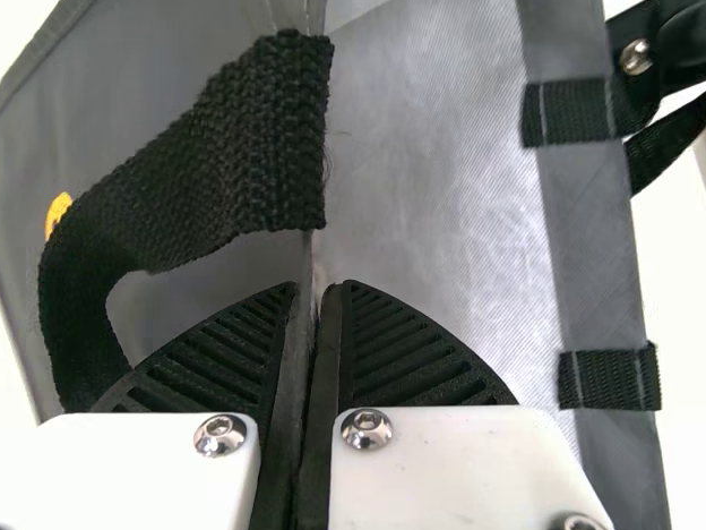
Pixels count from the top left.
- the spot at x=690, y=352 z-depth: 37 centimeters
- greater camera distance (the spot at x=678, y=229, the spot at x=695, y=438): the spot at x=695, y=438
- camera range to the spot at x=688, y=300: 36 centimeters
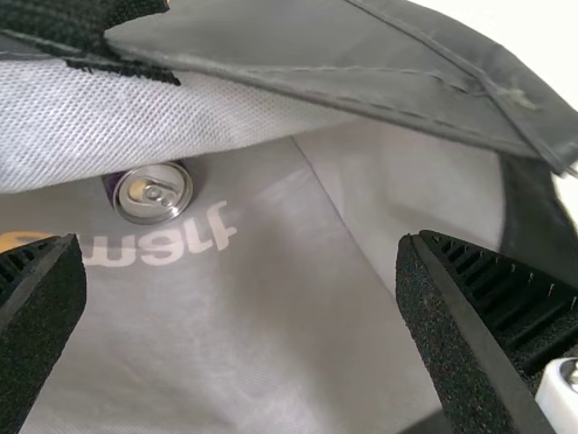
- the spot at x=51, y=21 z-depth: 9 centimeters
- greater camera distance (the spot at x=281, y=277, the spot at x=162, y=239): the spot at x=162, y=239
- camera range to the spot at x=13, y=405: 8 centimeters
